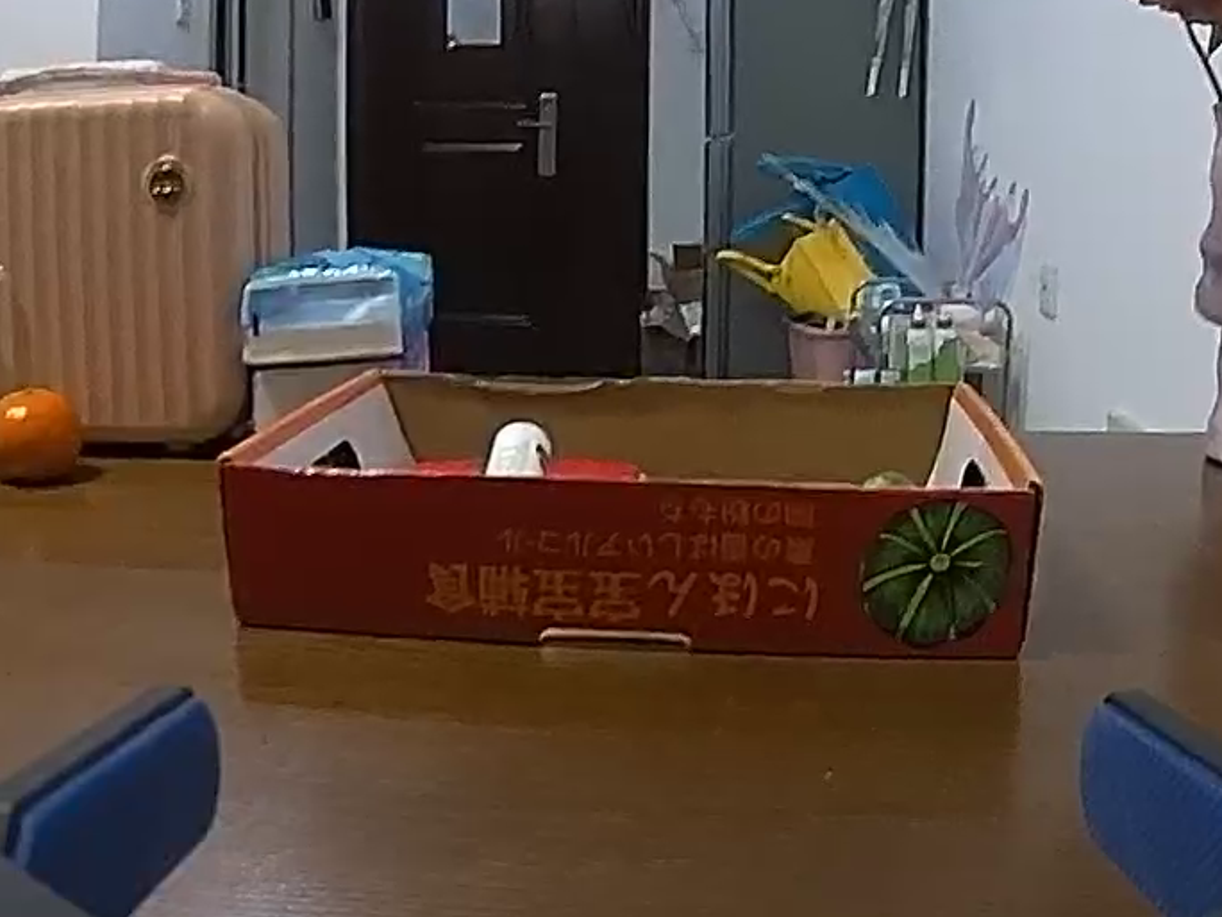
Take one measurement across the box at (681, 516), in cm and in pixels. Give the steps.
Physical size: about 32.7 cm
Opposite edges: (223, 505), (1037, 526)
Size in pixels = sqrt((1037 - 223)^2 + (526 - 505)^2) = 814 px
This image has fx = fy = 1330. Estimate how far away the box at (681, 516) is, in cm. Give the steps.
Depth = focal length * physical size / size in pixels = 1330 * 32.7 / 814 = 53.4 cm
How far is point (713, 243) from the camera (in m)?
3.533
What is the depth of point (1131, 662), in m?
0.506
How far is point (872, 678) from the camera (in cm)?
49.7
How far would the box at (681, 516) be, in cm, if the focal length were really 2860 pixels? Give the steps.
Depth = focal length * physical size / size in pixels = 2860 * 32.7 / 814 = 114.9 cm
